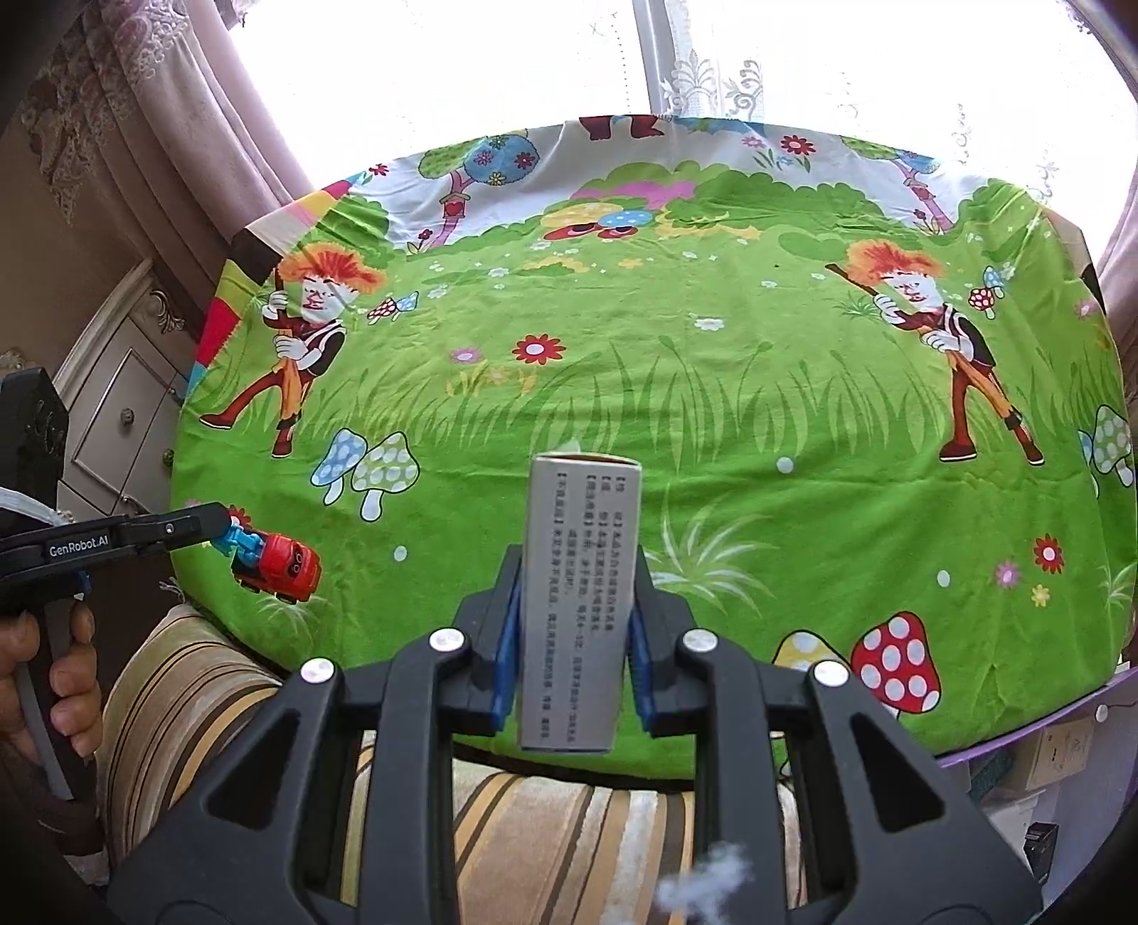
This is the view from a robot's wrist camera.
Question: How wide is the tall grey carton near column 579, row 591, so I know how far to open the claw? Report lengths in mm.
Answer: 24 mm.

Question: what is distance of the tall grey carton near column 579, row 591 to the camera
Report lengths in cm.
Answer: 9.0 cm.

